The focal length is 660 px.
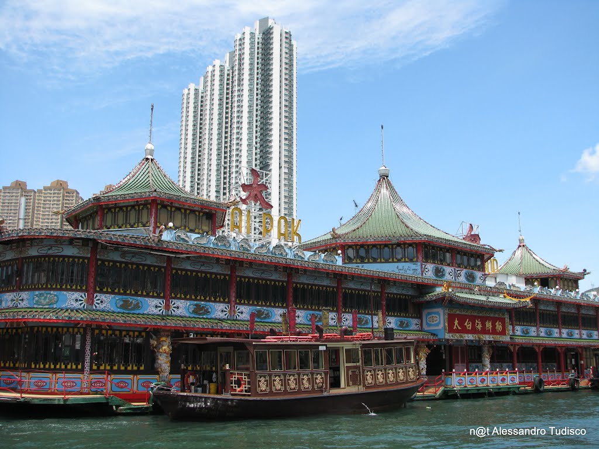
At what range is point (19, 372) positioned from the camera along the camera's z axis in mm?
26438

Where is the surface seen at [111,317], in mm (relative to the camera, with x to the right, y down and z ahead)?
(-7590, 3742, 26797)

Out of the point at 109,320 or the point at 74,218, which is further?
the point at 74,218

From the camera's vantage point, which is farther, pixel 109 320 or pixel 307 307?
pixel 307 307

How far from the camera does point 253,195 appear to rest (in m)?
37.8

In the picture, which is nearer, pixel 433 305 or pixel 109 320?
pixel 109 320

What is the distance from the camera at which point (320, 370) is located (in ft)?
88.2

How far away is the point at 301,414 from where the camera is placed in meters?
25.7

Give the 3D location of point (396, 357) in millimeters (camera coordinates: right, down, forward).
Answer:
(4488, 6132, 30594)

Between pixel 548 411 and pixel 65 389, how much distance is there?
2135cm

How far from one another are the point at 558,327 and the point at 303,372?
32886mm

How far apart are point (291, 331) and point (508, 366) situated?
978 inches

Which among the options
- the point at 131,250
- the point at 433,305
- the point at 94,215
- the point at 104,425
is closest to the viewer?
the point at 104,425

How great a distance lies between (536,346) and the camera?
158 feet

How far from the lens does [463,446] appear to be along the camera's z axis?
2034 centimetres

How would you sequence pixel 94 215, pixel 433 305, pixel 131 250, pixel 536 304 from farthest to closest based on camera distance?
pixel 536 304, pixel 433 305, pixel 94 215, pixel 131 250

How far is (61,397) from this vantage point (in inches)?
954

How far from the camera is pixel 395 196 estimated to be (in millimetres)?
47844

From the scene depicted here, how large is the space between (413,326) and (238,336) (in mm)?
13196

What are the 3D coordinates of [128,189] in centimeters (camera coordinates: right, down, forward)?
(-870, -177, 3375)

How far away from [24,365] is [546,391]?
33.3 metres

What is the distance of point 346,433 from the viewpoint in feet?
72.9

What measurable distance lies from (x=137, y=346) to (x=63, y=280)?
14.0 feet
